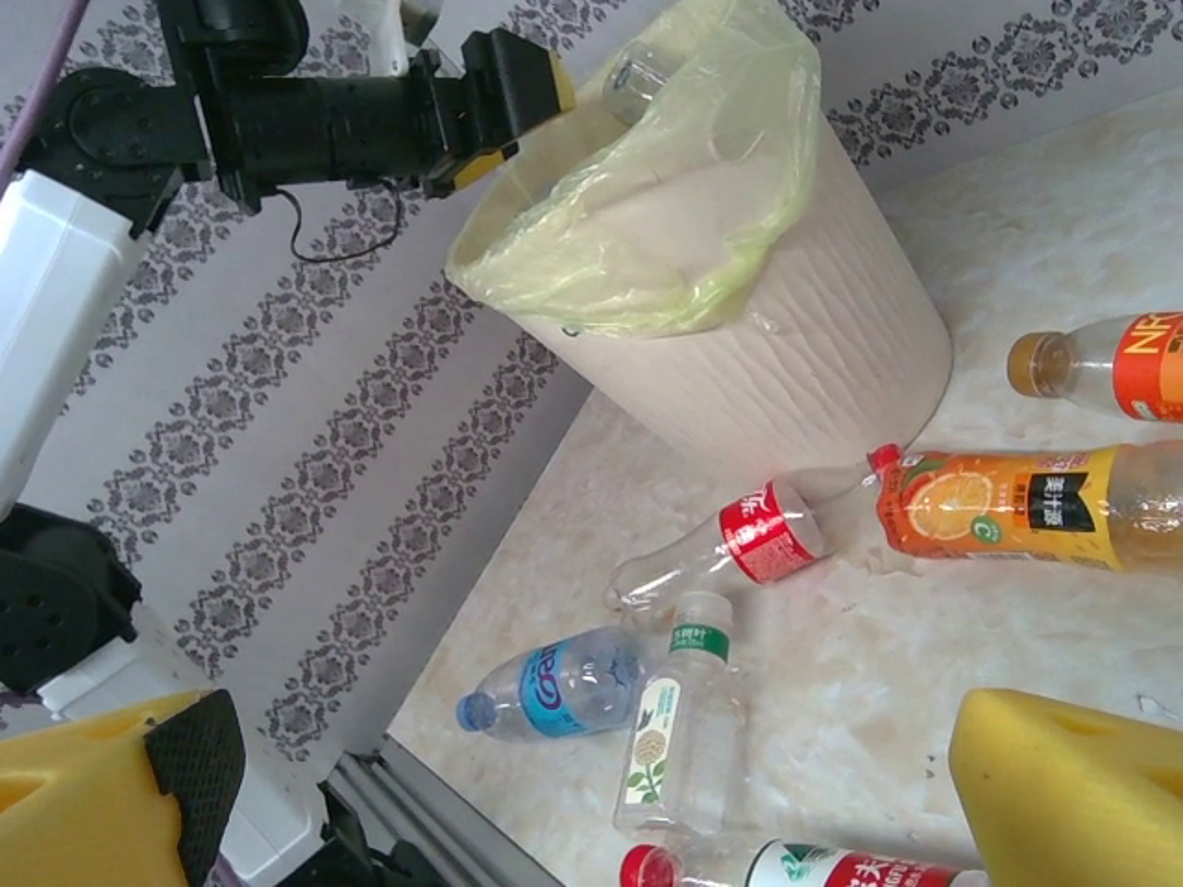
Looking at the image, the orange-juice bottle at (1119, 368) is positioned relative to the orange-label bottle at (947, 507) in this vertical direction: up.
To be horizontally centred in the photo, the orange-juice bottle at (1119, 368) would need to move left.
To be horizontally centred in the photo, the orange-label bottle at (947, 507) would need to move left.
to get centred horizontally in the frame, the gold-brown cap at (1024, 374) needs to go left.
